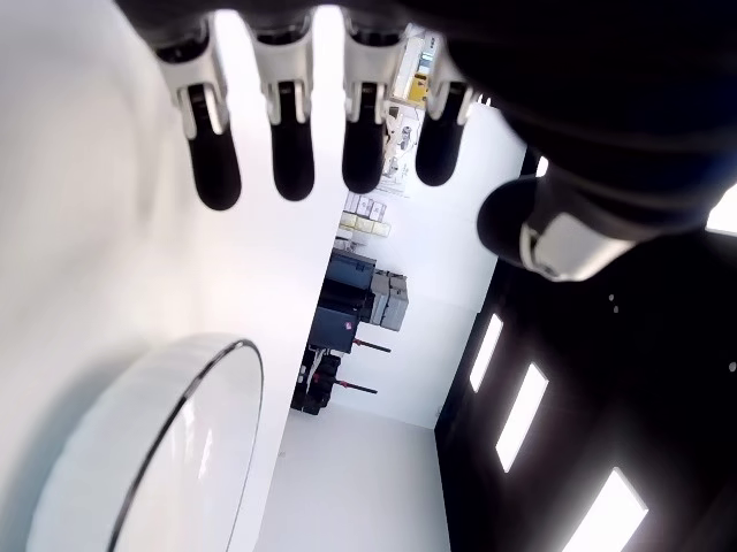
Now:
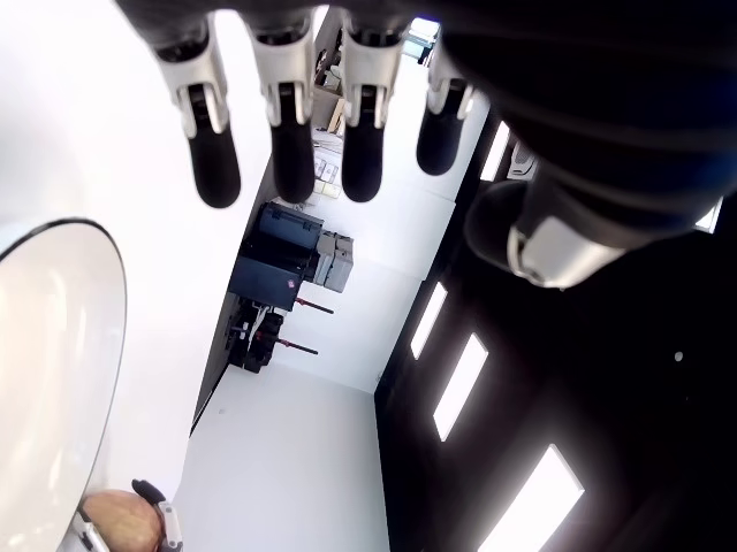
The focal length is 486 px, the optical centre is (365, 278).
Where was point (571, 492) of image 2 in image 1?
[636, 513]
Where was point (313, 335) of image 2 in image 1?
[371, 374]
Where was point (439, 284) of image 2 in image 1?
[494, 316]
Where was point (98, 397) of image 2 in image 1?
[224, 502]
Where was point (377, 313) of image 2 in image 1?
[434, 349]
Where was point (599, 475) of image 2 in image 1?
[662, 492]
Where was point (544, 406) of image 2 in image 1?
[605, 429]
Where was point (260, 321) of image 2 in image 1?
[318, 363]
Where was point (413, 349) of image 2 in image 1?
[472, 381]
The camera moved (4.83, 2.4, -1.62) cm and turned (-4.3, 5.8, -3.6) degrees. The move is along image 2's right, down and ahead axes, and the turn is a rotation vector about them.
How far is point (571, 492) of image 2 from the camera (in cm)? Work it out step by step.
Same point in image 1: (636, 513)
Lens distortion: too large to triangulate
Estimated depth ≈ 238.4 cm
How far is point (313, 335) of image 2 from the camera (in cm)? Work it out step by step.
Same point in image 1: (371, 374)
Lens distortion: small
Corrected for the turn = (371, 374) rotated by (4.3, -5.8, 3.6) degrees = (317, 336)
Parallax in x = 317 − 313 = 4 px, too small to triangulate
Estimated depth ≈ 518.7 cm
